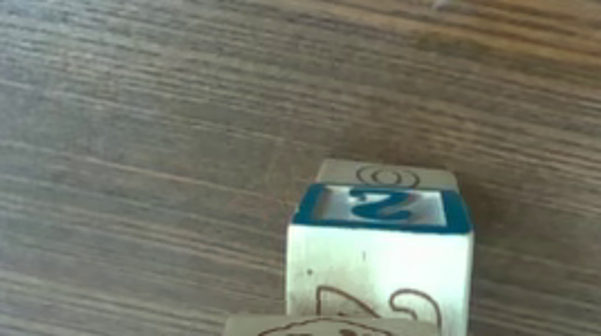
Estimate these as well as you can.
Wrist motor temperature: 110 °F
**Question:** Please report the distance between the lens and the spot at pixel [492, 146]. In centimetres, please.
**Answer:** 17.0

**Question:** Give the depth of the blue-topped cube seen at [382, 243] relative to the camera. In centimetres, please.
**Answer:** 11.4

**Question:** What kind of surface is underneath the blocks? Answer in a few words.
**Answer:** A wood-grain surface

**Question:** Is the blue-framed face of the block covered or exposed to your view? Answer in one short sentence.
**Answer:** The blue-framed face is exposed to view.

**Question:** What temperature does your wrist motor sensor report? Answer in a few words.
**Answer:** 110 °F

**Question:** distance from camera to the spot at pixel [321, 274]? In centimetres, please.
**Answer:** 11.6

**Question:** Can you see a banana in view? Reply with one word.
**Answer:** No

